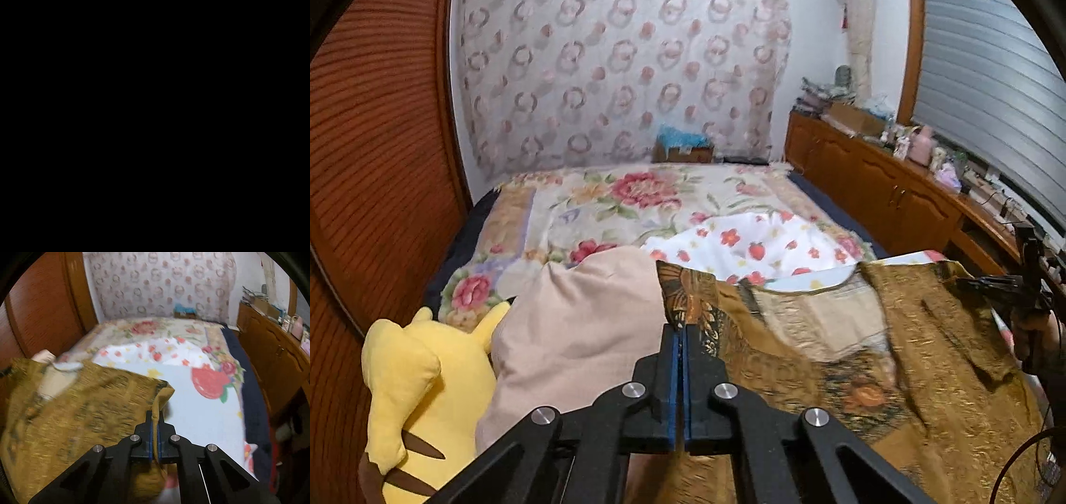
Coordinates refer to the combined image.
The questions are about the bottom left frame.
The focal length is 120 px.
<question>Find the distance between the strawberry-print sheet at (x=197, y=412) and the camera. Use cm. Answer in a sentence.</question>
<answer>Looking through the camera, the strawberry-print sheet at (x=197, y=412) is about 14 centimetres away.</answer>
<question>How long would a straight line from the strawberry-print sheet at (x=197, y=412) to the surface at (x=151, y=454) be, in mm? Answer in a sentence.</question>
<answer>Taking depth into account, the strawberry-print sheet at (x=197, y=412) and the surface at (x=151, y=454) are 90 millimetres apart.</answer>
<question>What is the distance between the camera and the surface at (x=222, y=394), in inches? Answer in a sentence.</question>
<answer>Measured from the camera, the surface at (x=222, y=394) is 6 inches away.</answer>
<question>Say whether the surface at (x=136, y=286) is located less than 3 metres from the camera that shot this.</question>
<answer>yes</answer>
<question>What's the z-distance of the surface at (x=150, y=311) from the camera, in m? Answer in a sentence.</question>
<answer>The camera is separated from the surface at (x=150, y=311) by 1.60 metres.</answer>
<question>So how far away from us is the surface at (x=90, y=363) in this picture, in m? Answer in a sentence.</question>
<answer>The surface at (x=90, y=363) lies at roughly 0.21 metres from the camera.</answer>
